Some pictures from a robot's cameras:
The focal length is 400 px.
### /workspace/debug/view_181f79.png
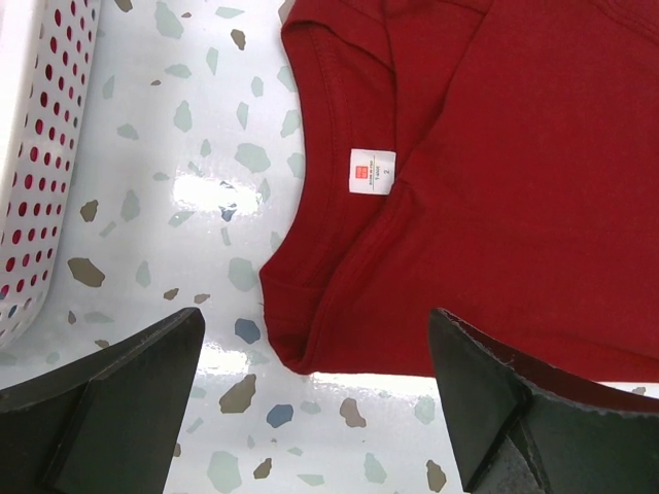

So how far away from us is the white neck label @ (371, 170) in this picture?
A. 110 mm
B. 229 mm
B. 229 mm
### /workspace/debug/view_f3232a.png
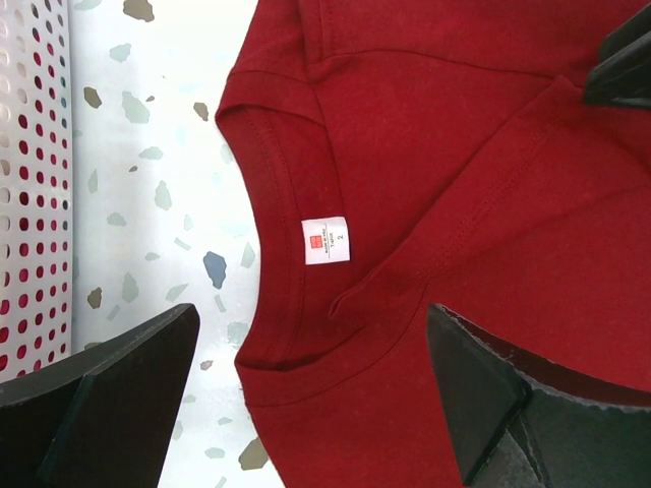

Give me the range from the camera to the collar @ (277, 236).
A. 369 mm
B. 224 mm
B. 224 mm
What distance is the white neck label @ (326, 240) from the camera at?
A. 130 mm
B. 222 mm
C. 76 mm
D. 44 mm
B. 222 mm
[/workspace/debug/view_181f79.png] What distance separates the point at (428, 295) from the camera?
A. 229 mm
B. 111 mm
A. 229 mm
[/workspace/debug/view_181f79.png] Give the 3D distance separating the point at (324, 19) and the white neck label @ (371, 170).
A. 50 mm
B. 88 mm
B. 88 mm
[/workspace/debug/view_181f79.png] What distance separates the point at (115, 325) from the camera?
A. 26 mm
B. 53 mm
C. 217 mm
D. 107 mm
C. 217 mm
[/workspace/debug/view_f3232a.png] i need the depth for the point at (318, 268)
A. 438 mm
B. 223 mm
B. 223 mm
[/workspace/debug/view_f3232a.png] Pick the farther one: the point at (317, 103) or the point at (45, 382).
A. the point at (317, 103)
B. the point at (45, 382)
A. the point at (317, 103)
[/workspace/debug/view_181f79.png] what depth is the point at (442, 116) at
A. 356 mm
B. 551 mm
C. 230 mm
C. 230 mm
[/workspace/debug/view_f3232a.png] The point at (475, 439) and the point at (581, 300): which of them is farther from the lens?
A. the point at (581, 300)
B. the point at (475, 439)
A. the point at (581, 300)
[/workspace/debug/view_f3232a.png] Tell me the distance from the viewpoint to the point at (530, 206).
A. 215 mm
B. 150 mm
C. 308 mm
A. 215 mm
